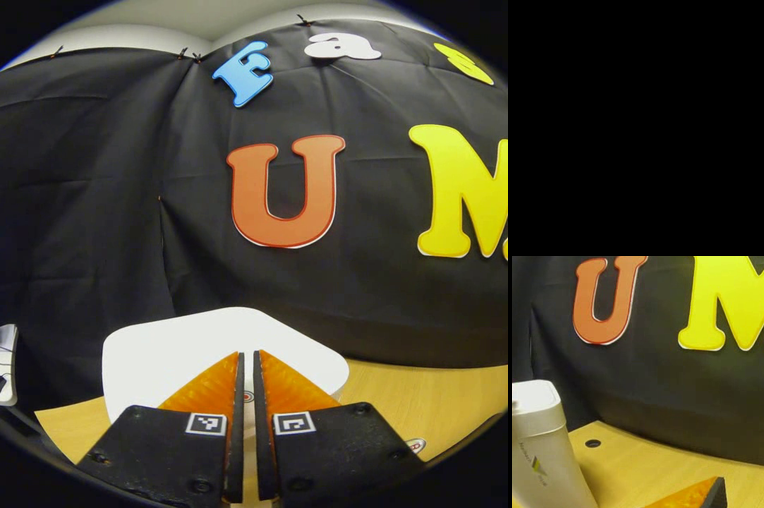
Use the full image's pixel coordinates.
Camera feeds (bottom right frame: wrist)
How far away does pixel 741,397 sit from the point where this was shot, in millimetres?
It's roughly 518 millimetres from the lens.
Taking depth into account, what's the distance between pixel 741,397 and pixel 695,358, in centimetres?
Around 14.2 centimetres, point to point.
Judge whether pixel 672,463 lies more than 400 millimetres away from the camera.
Yes
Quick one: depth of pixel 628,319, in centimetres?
Close to 68.4 centimetres.
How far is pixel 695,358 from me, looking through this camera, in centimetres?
Around 56.7 centimetres.
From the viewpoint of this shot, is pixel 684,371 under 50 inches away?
Yes
